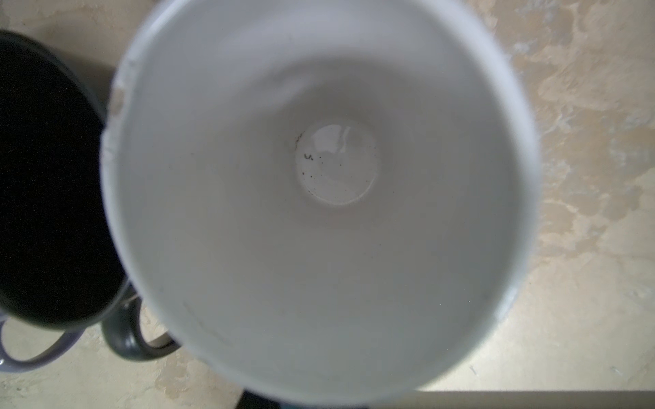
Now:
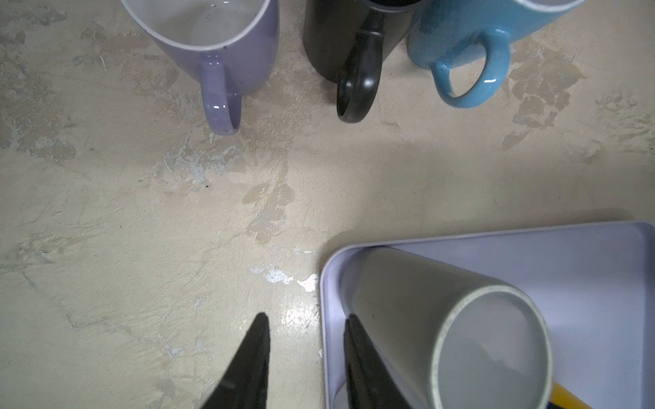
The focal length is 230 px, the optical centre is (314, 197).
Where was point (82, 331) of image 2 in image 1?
out of view
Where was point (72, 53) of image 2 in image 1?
out of view
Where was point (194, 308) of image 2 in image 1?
out of view
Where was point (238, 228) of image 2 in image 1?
[147, 382]
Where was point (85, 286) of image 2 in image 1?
out of view
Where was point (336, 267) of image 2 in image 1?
out of view
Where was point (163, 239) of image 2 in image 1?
[90, 386]
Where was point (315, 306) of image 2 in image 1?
out of view
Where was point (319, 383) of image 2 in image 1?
out of view
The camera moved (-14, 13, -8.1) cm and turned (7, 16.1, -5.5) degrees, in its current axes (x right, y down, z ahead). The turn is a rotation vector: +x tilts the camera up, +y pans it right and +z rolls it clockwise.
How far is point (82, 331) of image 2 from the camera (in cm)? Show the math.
Same point in image 1: out of view, so can't triangulate
Estimated depth: about 20.6 cm
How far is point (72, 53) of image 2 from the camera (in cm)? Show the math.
Same point in image 1: out of view, so can't triangulate
Estimated depth: about 19.4 cm
